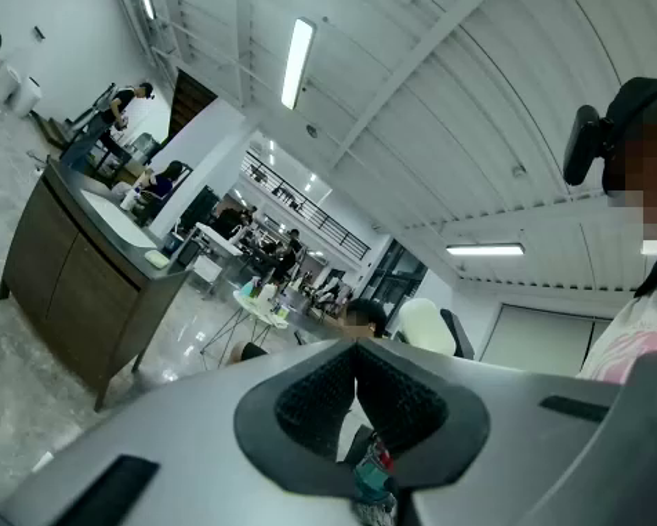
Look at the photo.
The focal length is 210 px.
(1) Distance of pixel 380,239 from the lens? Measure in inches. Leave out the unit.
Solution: 216.6
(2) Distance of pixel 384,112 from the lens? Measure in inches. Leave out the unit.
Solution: 68.4
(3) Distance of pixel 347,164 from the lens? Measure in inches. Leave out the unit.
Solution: 119.1
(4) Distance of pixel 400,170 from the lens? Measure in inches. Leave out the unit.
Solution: 94.6
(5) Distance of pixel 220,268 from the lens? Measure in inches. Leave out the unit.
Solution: 108.1
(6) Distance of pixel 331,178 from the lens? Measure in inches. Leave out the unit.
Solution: 131.5
